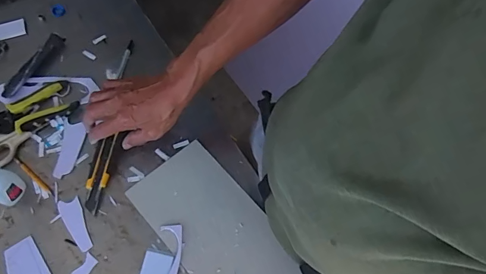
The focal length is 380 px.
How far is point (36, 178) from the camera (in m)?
0.57
